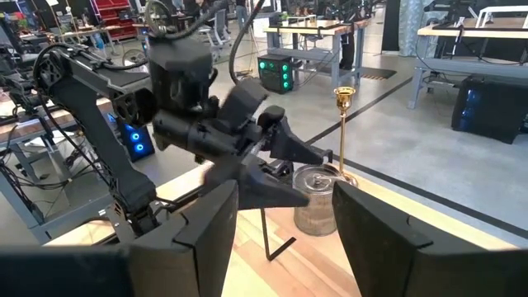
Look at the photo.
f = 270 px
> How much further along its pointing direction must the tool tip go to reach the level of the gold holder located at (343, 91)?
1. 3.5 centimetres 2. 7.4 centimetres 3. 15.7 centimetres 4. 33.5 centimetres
4
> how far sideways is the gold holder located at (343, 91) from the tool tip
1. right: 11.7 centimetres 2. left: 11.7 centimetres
1
